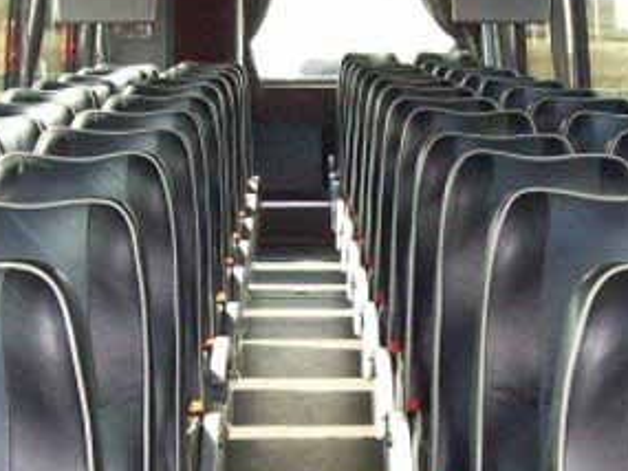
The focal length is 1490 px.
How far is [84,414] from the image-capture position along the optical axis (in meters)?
2.41

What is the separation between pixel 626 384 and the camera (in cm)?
237

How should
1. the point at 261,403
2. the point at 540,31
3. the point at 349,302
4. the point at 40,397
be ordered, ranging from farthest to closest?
the point at 540,31, the point at 349,302, the point at 261,403, the point at 40,397

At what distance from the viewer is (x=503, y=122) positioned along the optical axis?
6.46 meters

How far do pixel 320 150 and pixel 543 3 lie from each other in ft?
18.6

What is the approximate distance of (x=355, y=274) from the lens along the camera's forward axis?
8826 mm

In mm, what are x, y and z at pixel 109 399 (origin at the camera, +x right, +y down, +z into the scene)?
(-450, 360, 3280)

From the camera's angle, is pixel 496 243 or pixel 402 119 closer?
pixel 496 243

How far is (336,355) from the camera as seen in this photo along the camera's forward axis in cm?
898

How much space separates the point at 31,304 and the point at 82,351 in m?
0.11

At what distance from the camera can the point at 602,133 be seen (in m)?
6.48

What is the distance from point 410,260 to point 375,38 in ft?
45.0

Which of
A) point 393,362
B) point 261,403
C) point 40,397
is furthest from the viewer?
point 261,403

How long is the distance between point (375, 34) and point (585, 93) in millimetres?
9435

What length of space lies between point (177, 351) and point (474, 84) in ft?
22.4

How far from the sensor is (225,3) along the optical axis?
58.7 feet

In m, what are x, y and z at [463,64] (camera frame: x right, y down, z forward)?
(1.49, -1.69, 14.69)

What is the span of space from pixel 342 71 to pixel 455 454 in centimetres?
1076

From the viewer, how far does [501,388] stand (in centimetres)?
319

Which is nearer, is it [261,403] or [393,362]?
[393,362]

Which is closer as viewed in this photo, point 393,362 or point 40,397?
point 40,397

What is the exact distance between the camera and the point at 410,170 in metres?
5.64

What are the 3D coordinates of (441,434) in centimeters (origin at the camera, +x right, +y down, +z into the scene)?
(33, 52, 392)
